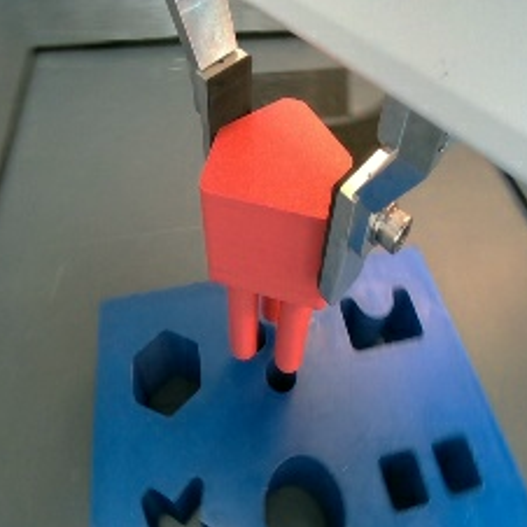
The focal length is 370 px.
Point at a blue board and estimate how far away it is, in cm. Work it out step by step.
Location: (385, 420)
Opposite edges: (96, 419), (493, 419)
Apparent span = 493 - 96 = 397 px
Physical span ≈ 22.8 cm
Distance from the camera = focal length · physical span / apparent span = 370 · 22.8 / 397 = 21.2 cm
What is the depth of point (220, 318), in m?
0.235
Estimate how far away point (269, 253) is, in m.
0.136
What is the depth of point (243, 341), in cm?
19.1
